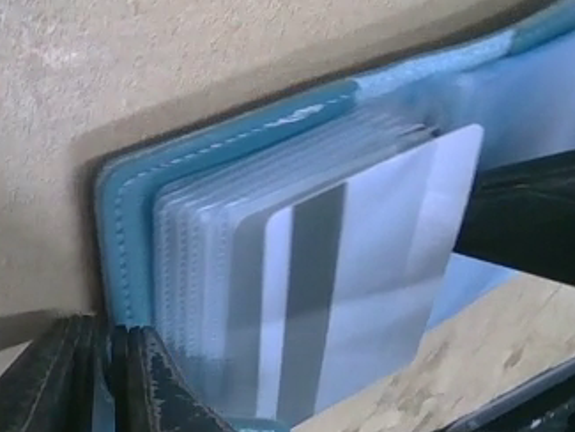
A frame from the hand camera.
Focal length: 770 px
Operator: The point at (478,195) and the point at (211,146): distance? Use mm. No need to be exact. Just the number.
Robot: 73
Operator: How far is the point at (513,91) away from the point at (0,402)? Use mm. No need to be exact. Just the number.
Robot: 144
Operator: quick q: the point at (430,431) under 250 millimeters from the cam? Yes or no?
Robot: no
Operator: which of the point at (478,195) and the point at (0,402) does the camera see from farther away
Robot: point at (478,195)
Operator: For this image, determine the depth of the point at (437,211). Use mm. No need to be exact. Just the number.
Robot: 181
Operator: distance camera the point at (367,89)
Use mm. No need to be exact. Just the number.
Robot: 164
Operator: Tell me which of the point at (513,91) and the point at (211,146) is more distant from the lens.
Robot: point at (513,91)
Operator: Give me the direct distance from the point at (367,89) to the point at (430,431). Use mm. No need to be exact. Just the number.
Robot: 203
